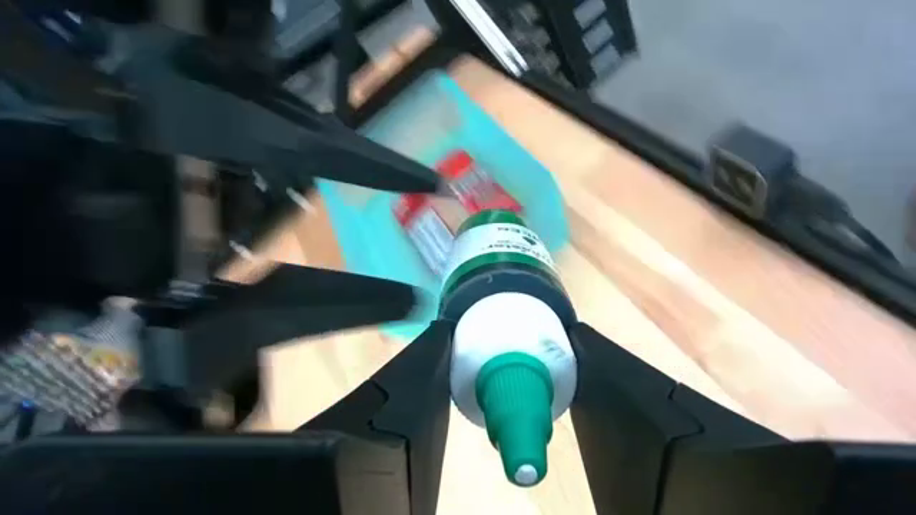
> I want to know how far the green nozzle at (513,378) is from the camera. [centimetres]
8.5 centimetres
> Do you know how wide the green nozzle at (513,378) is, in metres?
0.012 metres
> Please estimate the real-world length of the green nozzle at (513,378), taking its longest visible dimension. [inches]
0.9 inches
